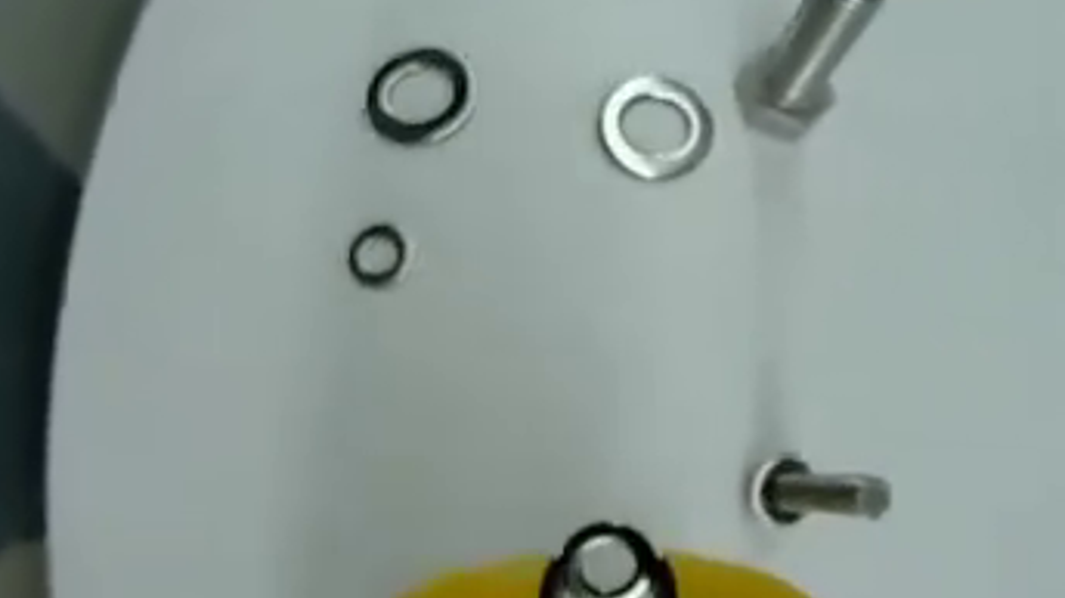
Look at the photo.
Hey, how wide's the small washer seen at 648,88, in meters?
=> 0.035 meters
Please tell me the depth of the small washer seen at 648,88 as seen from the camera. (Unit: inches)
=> 8.1 inches
